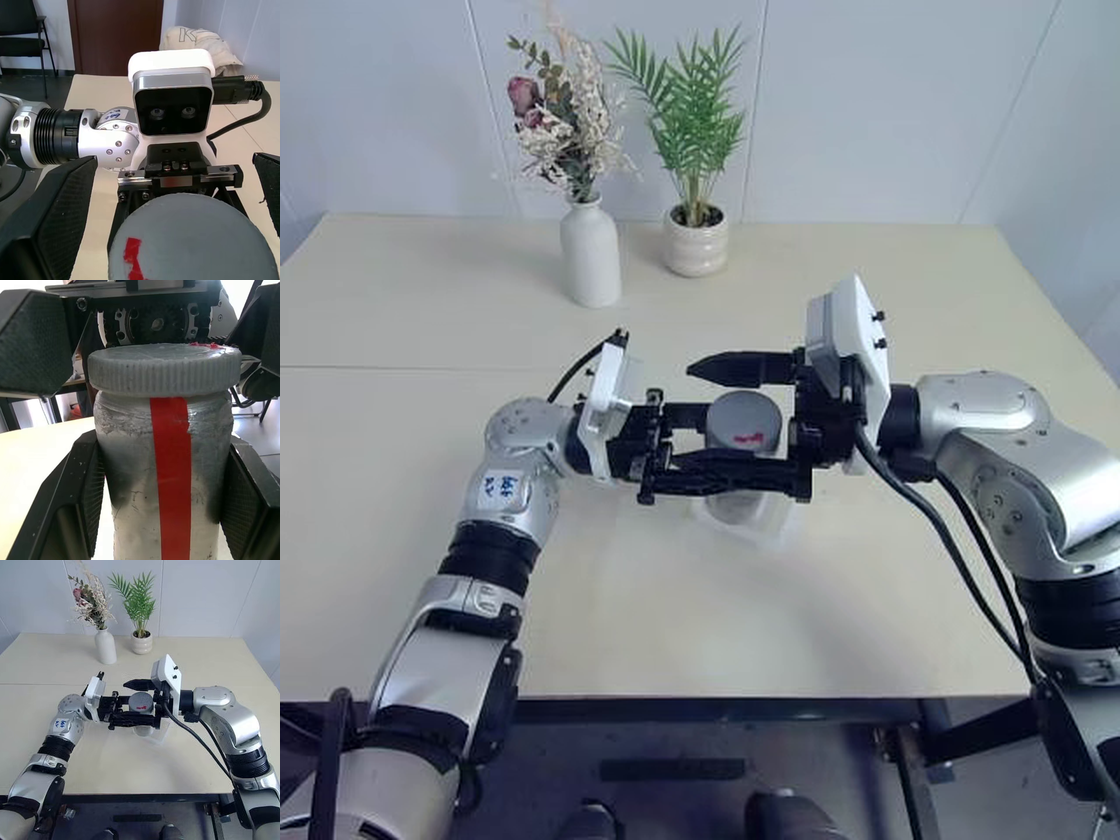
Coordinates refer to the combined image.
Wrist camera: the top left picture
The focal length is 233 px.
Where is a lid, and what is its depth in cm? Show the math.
Position in the image: (193, 242)
Edges: (114, 238), (264, 238)
Apparent size = 264 - 114 = 150 px
True size ≈ 4.7 cm
Distance from the camera = focal length * true size / apparent size = 233 * 4.7 / 150 = 7.3 cm
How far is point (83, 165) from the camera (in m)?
0.09
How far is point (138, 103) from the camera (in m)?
0.12
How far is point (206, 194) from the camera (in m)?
0.13
